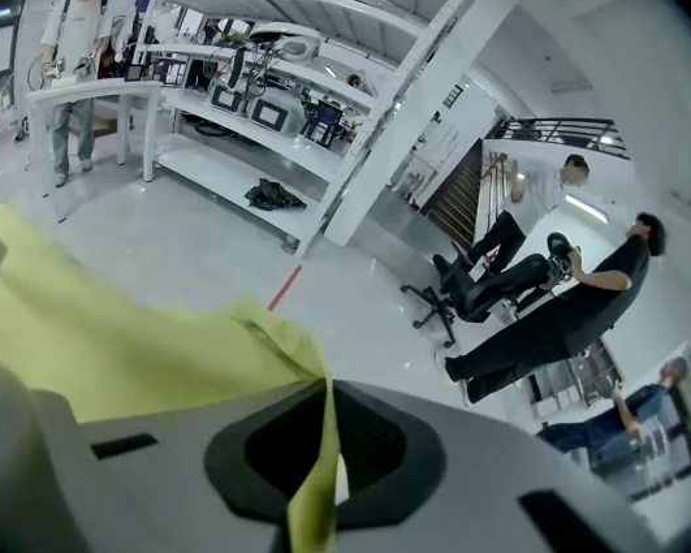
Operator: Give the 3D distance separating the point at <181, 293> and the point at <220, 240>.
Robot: 0.44 m
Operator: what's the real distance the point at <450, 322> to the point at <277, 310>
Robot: 1.64 m
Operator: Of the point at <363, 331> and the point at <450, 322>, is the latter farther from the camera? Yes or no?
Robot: yes
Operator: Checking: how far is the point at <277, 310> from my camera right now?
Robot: 1.01 m
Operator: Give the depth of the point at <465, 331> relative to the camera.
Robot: 1.92 m
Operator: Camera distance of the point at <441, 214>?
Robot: 3.30 m
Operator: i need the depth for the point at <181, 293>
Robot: 0.77 m
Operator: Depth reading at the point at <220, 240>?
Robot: 1.09 m
